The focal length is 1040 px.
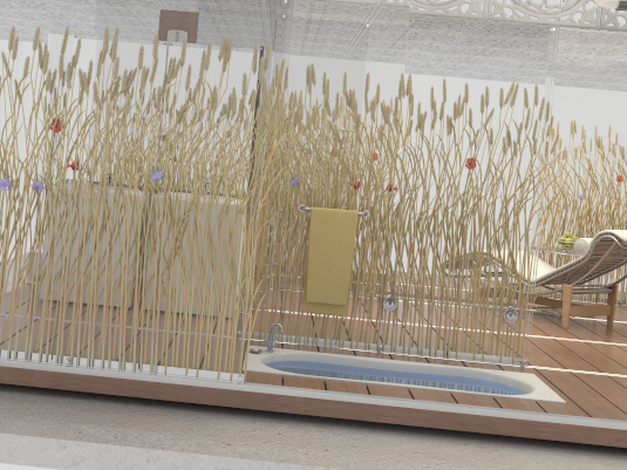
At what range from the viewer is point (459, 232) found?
6478 millimetres

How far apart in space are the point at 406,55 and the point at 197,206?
75.7 inches

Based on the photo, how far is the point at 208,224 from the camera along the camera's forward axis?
518cm

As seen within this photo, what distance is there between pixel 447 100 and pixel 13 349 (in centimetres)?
298

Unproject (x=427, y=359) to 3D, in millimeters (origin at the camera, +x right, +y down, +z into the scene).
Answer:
(686, 752, 6499)

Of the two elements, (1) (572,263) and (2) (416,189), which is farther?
(1) (572,263)

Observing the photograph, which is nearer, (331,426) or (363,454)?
(363,454)

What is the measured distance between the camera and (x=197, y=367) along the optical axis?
523 centimetres

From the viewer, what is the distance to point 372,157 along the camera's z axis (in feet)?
21.1

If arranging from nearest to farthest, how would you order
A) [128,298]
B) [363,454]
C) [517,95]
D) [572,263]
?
[363,454] → [128,298] → [517,95] → [572,263]

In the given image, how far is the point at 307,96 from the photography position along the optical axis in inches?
251

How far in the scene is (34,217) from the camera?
5.15 m

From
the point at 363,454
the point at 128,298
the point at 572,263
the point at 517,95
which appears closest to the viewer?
the point at 363,454

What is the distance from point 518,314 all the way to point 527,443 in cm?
127

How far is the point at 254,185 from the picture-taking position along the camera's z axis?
5170 millimetres

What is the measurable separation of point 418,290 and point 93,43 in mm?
2587

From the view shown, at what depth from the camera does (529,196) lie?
6474mm

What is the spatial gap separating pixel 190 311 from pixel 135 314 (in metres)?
0.28

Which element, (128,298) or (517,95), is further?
(517,95)

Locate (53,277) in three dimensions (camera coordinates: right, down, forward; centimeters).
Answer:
(-131, 22, 517)

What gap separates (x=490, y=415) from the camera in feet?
17.4

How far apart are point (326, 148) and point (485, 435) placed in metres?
1.97

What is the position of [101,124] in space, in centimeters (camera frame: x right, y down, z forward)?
(-106, -55, 512)
